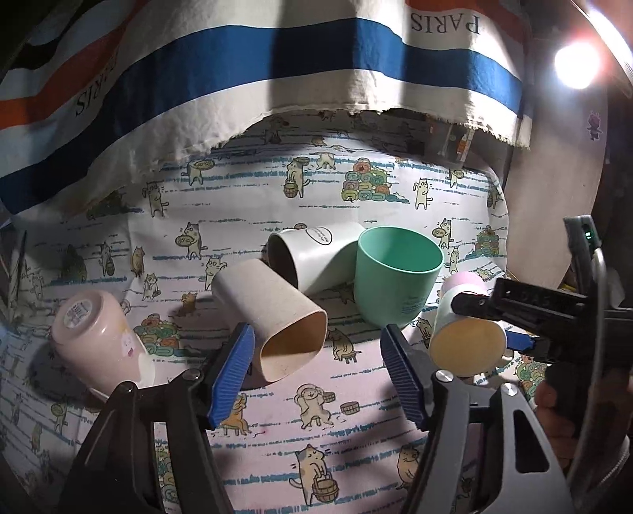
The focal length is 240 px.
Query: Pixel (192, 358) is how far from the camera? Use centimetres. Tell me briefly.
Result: 20.9 centimeters or so.
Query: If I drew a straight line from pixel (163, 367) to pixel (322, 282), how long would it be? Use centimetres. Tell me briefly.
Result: roughly 19.5 centimeters
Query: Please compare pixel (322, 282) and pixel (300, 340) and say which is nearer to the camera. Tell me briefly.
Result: Closer: pixel (300, 340)
